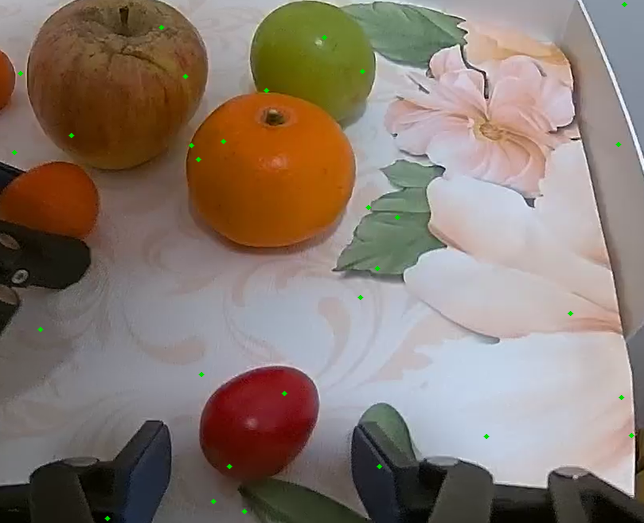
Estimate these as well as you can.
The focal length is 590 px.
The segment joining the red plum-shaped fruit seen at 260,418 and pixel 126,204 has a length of 4.4 inches.
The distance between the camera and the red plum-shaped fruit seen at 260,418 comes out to 5.8 inches.
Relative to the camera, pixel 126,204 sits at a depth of 8.6 inches.
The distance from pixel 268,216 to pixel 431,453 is 3.5 inches.
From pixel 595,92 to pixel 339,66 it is 5.0 inches.
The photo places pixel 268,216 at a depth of 7.5 inches.
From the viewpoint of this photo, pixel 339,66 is 8.8 inches away.
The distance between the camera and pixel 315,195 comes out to 7.4 inches.
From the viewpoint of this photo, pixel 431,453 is 6.6 inches away.
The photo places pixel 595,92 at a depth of 10.0 inches.
